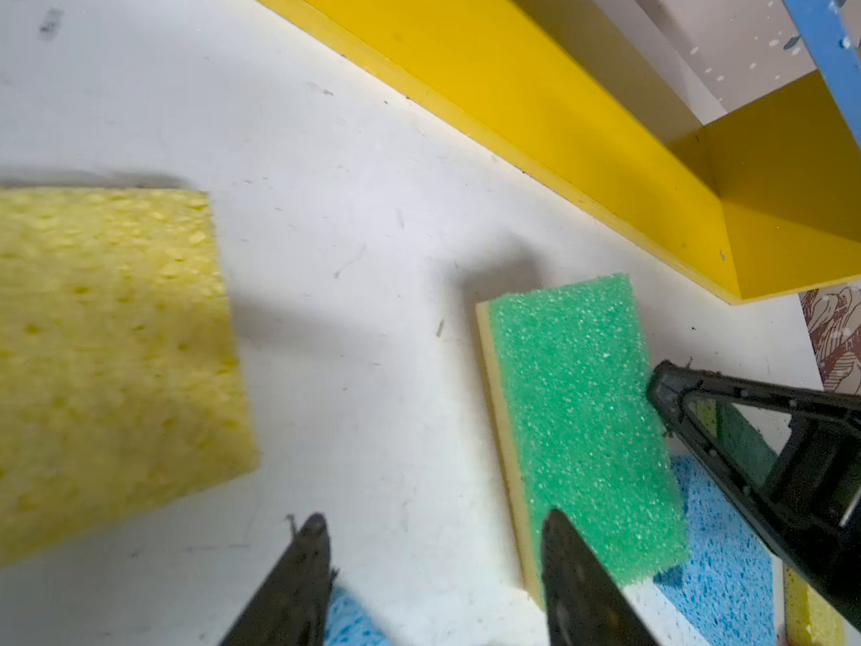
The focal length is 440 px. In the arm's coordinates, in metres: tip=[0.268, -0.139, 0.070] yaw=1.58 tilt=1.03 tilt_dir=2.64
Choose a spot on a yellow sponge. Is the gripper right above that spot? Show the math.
Yellow sponge: pixel (32, 398)
Going straight down, the gripper lands at: (307, 513)
Offset right in the picture ~ -0.073 m
Offset up in the picture ~ 0.026 m
Picture right, in the arm's axes = (cos(yaw), sin(yaw)) = (cos(1.58), sin(1.58)) = (-0.009, 1.000)
Picture up, in the arm's axes = (-sin(yaw), cos(yaw)) = (-1.000, -0.009)
Move = offset right * picture right + offset up * picture up = -0.073 * (-0.009, 1.000) + 0.026 * (-1.000, -0.009) = (-0.025, -0.073) m
New position = tip + move = (0.268, -0.139) + (-0.025, -0.073) = (0.243, -0.212) m
Length of the move = sqrt((-0.025)**2 + (-0.073)**2) = 0.077 m
Lined up (within 0.02 m)? 0.077 >= 0.02, so no
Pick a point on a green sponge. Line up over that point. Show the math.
Green sponge: pixel (586, 460)
Going straight down, the gripper lands at: (307, 513)
Offset right in the picture ~ 0.101 m
Offset up in the picture ~ 0.014 m
Picture right, in the arm's axes = (cos(yaw), sin(yaw)) = (cos(1.58), sin(1.58)) = (-0.009, 1.000)
Picture up, in the arm's axes = (-sin(yaw), cos(yaw)) = (-1.000, -0.009)
Move = offset right * picture right + offset up * picture up = 0.101 * (-0.009, 1.000) + 0.014 * (-1.000, -0.009) = (-0.015, 0.101) m
New position = tip + move = (0.268, -0.139) + (-0.015, 0.101) = (0.253, -0.038) m
Length of the move = sqrt((-0.015)**2 + 0.101**2) = 0.102 m
Lined up to begin with (within 0.02 m)? 0.102 >= 0.02, so no
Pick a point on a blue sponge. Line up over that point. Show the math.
Blue sponge: pixel (719, 587)
Going straight down, the gripper lands at: (307, 513)
Offset right in the picture ~ 0.251 m
Offset up in the picture ~ -0.049 m
Picture right, in the arm's axes = (cos(yaw), sin(yaw)) = (cos(1.58), sin(1.58)) = (-0.009, 1.000)
Picture up, in the arm's axes = (-sin(yaw), cos(yaw)) = (-1.000, -0.009)
Move = offset right * picture right + offset up * picture up = 0.251 * (-0.009, 1.000) + (-0.049) * (-1.000, -0.009) = (0.047, 0.251) m
New position = tip + move = (0.268, -0.139) + (0.047, 0.251) = (0.315, 0.112) m
Length of the move = sqrt(0.047**2 + 0.251**2) = 0.255 m
Lined up to begin with (within 0.02 m)? 0.255 >= 0.02, so no
